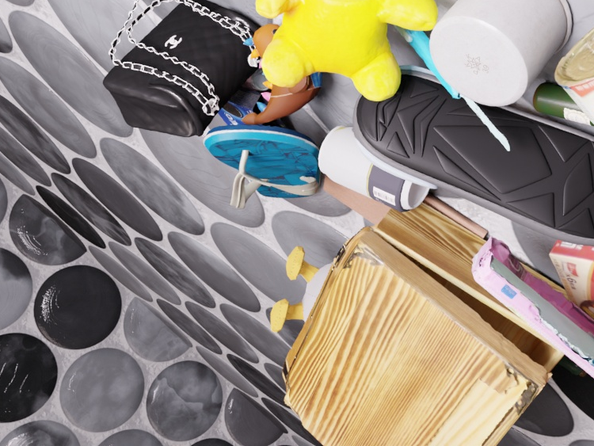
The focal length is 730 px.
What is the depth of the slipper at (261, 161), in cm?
85.5
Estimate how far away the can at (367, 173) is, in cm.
78.5
